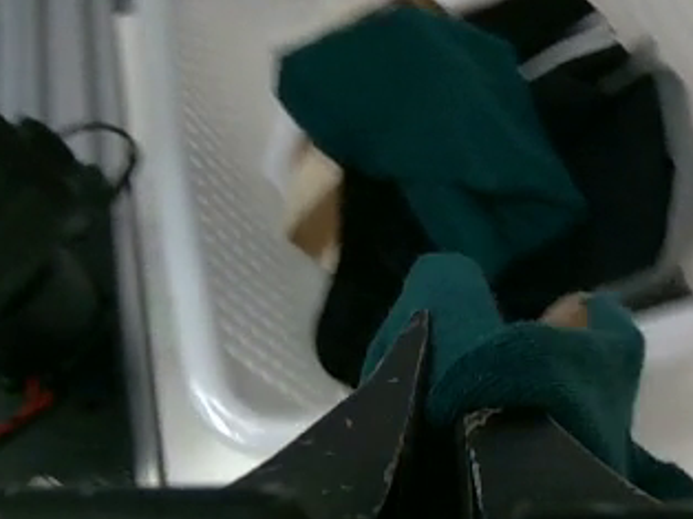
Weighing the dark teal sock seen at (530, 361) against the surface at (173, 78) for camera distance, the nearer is the dark teal sock seen at (530, 361).
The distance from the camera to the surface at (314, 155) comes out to 45.9 cm.
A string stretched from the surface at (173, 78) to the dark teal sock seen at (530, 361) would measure 33.3 cm.
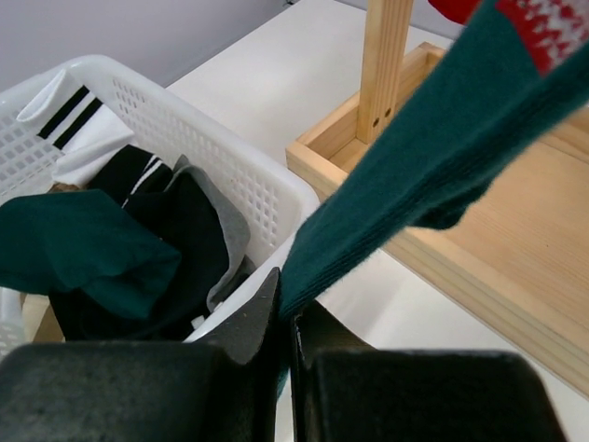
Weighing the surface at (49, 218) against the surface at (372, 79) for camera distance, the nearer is the surface at (49, 218).
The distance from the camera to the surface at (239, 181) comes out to 30.9 cm.
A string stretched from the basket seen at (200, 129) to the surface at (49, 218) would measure 13.4 cm.
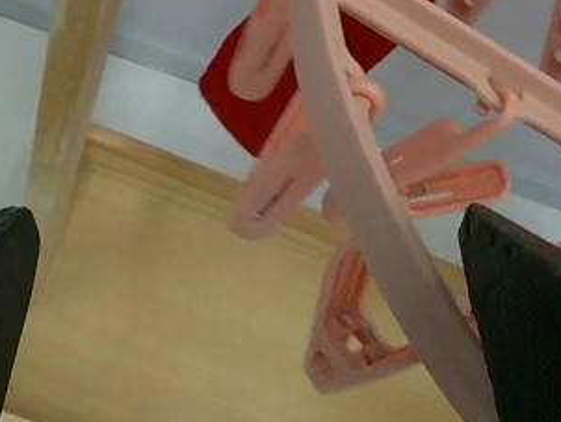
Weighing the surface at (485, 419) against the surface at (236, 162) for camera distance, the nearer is the surface at (485, 419).
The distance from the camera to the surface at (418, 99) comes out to 69.5 cm.
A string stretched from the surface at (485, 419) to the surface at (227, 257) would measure 46.9 cm.
